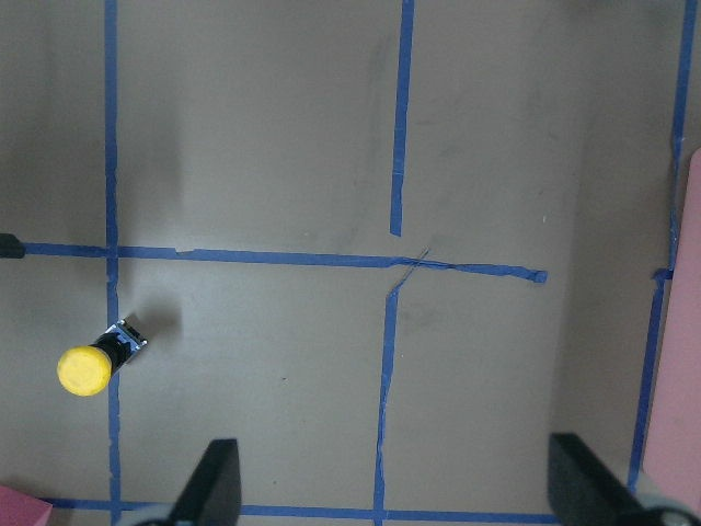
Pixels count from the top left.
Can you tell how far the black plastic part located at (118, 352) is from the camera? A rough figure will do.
Around 404 mm.
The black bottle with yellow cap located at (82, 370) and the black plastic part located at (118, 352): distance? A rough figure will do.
Around 44 mm.
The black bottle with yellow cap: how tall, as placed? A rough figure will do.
Around 88 mm.
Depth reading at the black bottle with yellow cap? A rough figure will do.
Around 362 mm.
